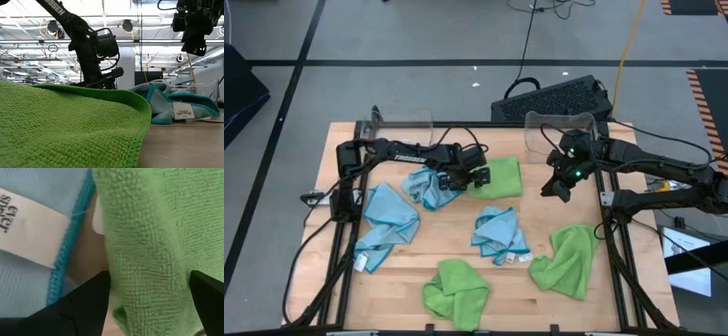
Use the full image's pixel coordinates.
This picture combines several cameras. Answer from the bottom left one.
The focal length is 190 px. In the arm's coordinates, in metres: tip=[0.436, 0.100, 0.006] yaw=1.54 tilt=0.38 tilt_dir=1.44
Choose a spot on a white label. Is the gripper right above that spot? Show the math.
White label: at (9, 222)
Going straight down, the gripper lands at: (150, 280)
Error right in the image ~ -0.063 m
Error up in the image ~ 0.041 m
Image right, in the arm's axes = (cos(yaw), sin(yaw)) = (cos(1.54), sin(1.54)) = (0.031, 1.000)
Image up, in the arm's axes = (-sin(yaw), cos(yaw)) = (-1.000, 0.031)
Move = error right * image right + error up * image up = -0.063 * (0.031, 1.000) + 0.041 * (-1.000, 0.031) = (-0.043, -0.062) m
Target = tip + move = (0.436, 0.100) + (-0.043, -0.062) = (0.393, 0.038) m
Distance to move = sqrt((-0.043)**2 + (-0.062)**2) = 0.075 m
Lined up (within 0.02 m)? 0.075 >= 0.02, so no
